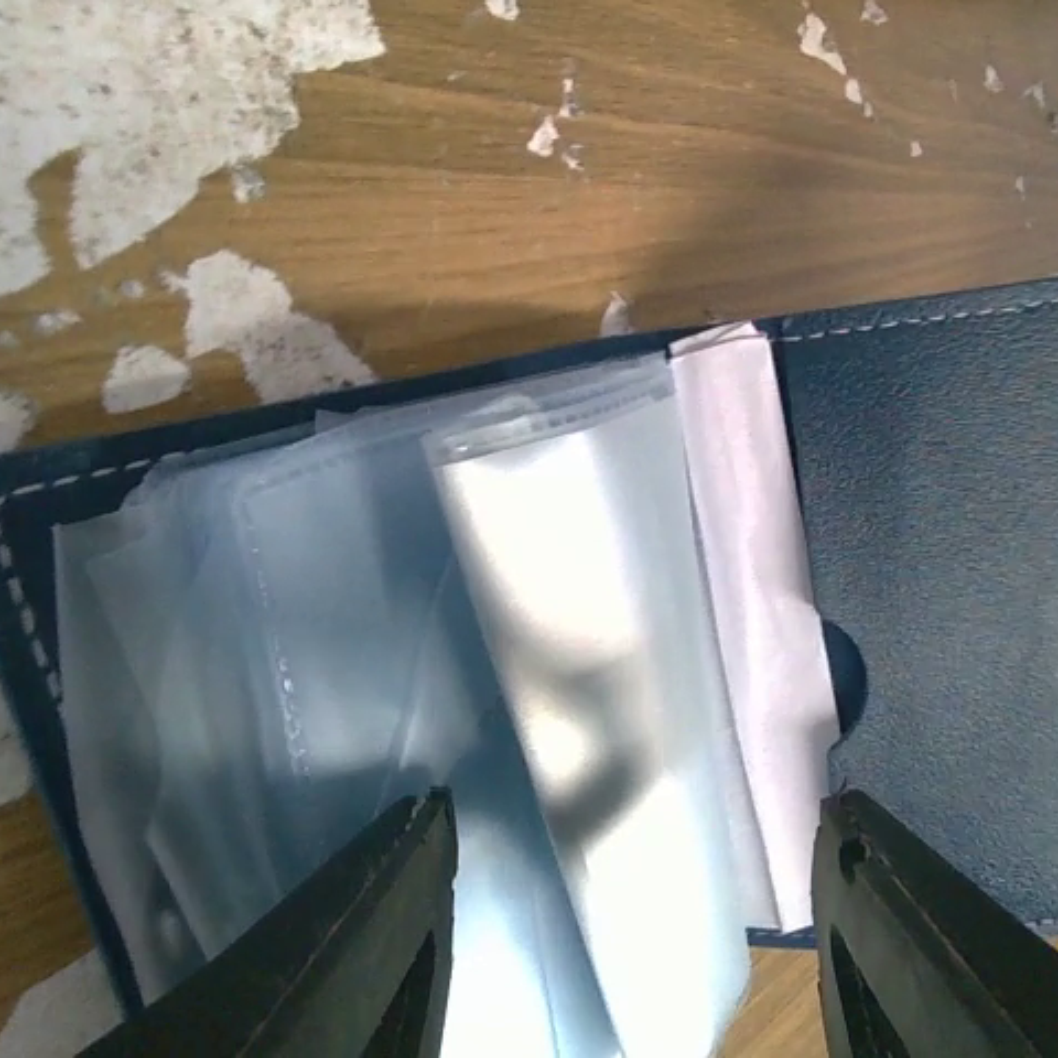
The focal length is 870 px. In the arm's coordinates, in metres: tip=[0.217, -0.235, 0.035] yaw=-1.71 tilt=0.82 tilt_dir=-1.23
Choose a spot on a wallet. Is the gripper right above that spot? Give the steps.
Wallet: at (1008, 450)
Going straight down, the gripper lands at: (600, 833)
Offset right in the image ≈ 0.043 m
Offset up in the image ≈ 0.043 m
Image right, in the arm's axes = (cos(yaw), sin(yaw)) = (cos(-1.71), sin(-1.71)) = (-0.139, -0.990)
Image up, in the arm's axes = (-sin(yaw), cos(yaw)) = (0.990, -0.139)
Move = offset right * image right + offset up * image up = 0.043 * (-0.139, -0.990) + 0.043 * (0.990, -0.139) = (0.037, -0.049) m
Goal = tip + move = (0.217, -0.235) + (0.037, -0.049) = (0.254, -0.284) m
Length of the move = sqrt(0.037^2 + (-0.049)^2) = 0.061 m
Lined up (within 0.02 m)? 0.061 >= 0.02, so no
